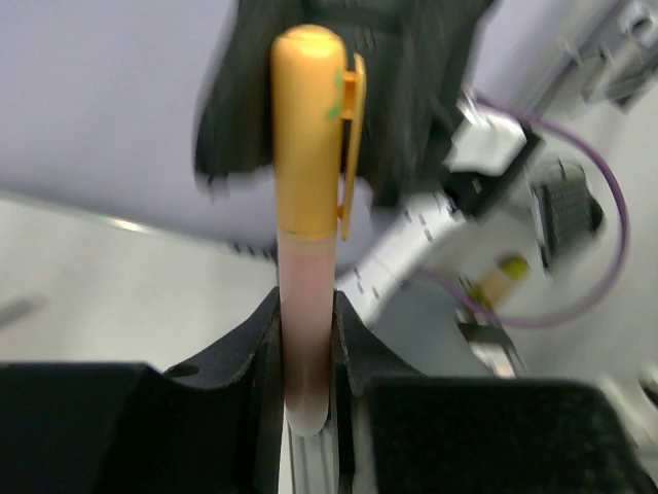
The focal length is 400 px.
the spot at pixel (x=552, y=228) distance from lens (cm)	65
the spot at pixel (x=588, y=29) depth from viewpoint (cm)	62
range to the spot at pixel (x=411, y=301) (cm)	91
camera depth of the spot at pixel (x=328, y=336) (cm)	11
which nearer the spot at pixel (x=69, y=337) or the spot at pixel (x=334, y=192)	spot at pixel (x=334, y=192)
